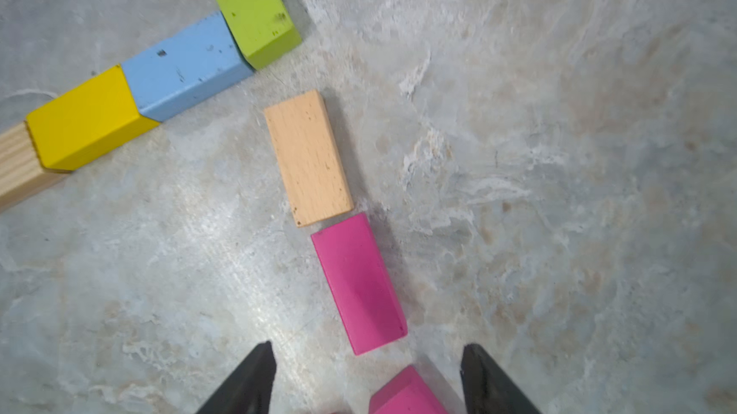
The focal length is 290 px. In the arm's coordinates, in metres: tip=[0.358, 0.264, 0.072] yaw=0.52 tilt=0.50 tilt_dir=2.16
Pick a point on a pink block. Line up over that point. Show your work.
Pink block: at (366, 300)
Going straight down, the gripper lands at: (378, 311)
Offset right in the image ≈ -0.006 m
Offset up in the image ≈ 0.004 m
Image right, in the arm's axes = (cos(yaw), sin(yaw)) = (cos(0.52), sin(0.52)) = (0.868, 0.497)
Image up, in the arm's axes = (-sin(yaw), cos(yaw)) = (-0.497, 0.868)
Move = offset right × image right + offset up × image up = -0.006 × (0.868, 0.497) + 0.004 × (-0.497, 0.868) = (-0.007, 0.000) m
New position = tip + move = (0.358, 0.264) + (-0.007, 0.000) = (0.351, 0.264) m
Distance to move = √((-0.007)² + 0.000²) = 0.007 m
Already lined up (within 0.02 m)? 0.007 < 0.02, so yes
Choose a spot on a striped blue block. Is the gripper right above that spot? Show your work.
Striped blue block: at (193, 65)
Going straight down, the gripper lands at: (378, 311)
Offset right in the image ≈ -0.096 m
Offset up in the image ≈ 0.116 m
Image right, in the arm's axes = (cos(yaw), sin(yaw)) = (cos(0.52), sin(0.52)) = (0.868, 0.497)
Image up, in the arm's axes = (-sin(yaw), cos(yaw)) = (-0.497, 0.868)
Move = offset right × image right + offset up × image up = -0.096 × (0.868, 0.497) + 0.116 × (-0.497, 0.868) = (-0.141, 0.053) m
New position = tip + move = (0.358, 0.264) + (-0.141, 0.053) = (0.217, 0.317) m
Distance to move = √((-0.141)² + 0.053²) = 0.151 m
Lined up (within 0.02 m)? 0.151 ≥ 0.02, so no
